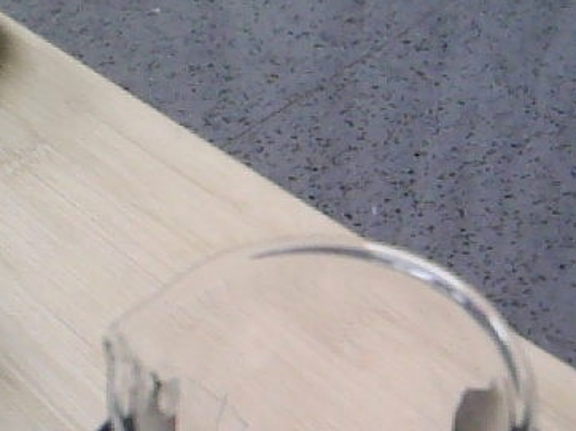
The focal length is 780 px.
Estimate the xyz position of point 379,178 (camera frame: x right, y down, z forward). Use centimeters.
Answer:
(3.3, -1.3, 28.0)

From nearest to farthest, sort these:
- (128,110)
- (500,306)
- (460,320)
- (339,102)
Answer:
(460,320), (500,306), (128,110), (339,102)

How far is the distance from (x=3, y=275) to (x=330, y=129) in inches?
5.24

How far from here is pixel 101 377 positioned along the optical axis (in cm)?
19.9

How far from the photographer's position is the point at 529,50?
34.1 cm

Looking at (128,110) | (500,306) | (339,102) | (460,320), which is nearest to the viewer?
(460,320)

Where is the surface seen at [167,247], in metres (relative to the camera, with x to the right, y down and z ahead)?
(-0.035, 0.009, 0.231)

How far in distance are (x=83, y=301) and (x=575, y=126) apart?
0.197 meters

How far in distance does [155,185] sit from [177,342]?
15.1 centimetres

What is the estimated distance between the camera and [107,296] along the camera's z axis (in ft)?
0.716

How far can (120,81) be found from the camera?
0.325 m

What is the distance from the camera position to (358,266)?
0.343 ft

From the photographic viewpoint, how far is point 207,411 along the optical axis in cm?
11.3

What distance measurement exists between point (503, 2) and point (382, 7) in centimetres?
5.8

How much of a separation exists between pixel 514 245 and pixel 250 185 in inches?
3.52

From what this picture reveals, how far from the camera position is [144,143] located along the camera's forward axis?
0.266 m

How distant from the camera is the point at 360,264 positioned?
0.105 meters

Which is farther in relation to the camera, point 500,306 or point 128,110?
point 128,110

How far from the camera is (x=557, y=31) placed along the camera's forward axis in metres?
0.352

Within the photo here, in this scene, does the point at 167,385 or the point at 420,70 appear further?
the point at 420,70

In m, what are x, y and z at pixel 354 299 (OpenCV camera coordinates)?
(0.009, 0.012, 0.107)

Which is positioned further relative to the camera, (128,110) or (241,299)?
(128,110)

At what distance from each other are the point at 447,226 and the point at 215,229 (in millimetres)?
81
